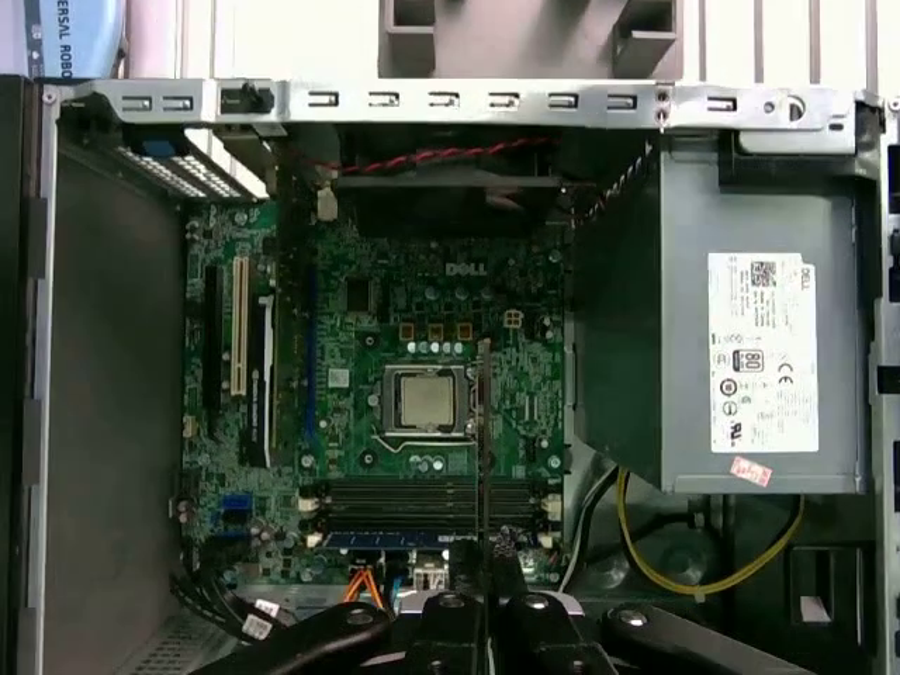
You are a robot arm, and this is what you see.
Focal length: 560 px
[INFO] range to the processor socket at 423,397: 35.2 cm
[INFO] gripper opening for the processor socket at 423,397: 5.4 cm
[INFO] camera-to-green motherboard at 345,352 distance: 35.9 cm
